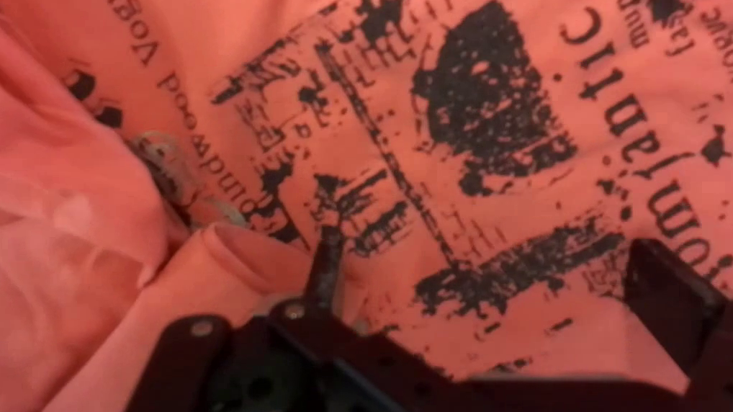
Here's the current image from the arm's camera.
Find the depth of the cloth at (364, 122).
[a] 7.3 cm [b] 34.1 cm [c] 3.4 cm [d] 15.8 cm
d
What's the distance to the surface at (693, 351) from the camera position?
[a] 7.7 cm [b] 4.7 cm [c] 2.9 cm [d] 12.6 cm
d
whats closer to the camera the surface at (574, 97) or the surface at (453, 377)
[a] the surface at (574, 97) [b] the surface at (453, 377)
a
Where along the depth axis is the surface at (183, 50), counting from the camera?
[a] 10.1 cm [b] 15.7 cm
b
Is the surface at (603, 171) less than 9 cm away from where the picture was taken?
[a] Yes [b] No
b
